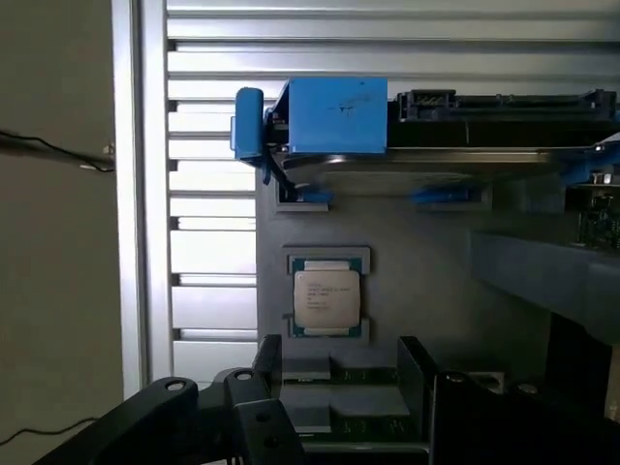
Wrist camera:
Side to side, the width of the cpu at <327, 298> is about 0.042 m.
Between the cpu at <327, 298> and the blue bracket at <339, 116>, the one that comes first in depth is the blue bracket.
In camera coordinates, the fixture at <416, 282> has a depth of 0.253 m.
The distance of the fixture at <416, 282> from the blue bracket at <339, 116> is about 0.179 m.
